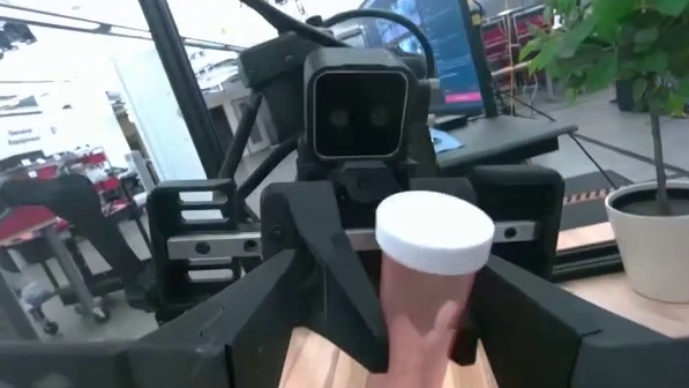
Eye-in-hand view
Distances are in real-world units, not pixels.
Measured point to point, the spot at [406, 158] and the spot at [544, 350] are 13.0cm apart.
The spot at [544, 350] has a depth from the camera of 6.6cm.
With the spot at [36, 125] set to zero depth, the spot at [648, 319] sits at -293.4cm.
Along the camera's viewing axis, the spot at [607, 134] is 375.9cm out.
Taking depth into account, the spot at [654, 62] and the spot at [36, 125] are 447.5cm apart.
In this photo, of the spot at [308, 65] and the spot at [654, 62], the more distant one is the spot at [654, 62].
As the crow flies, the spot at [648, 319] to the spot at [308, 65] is 58.8cm.
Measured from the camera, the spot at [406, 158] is 18.7cm away.
